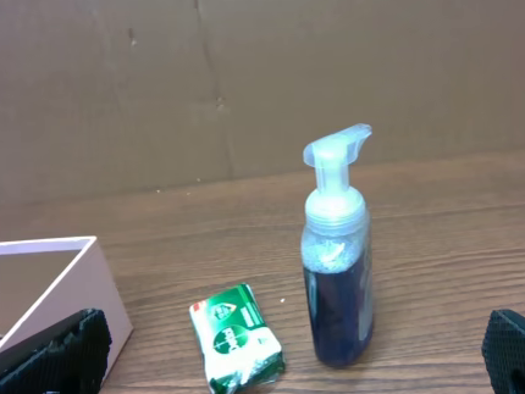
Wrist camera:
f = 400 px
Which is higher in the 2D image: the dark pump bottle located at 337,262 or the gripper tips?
the dark pump bottle located at 337,262
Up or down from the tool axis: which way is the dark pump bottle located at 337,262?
down
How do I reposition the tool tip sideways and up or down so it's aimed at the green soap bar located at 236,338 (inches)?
left 1.7, down 6.3
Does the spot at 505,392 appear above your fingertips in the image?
no
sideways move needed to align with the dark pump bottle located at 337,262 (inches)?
right 1.2
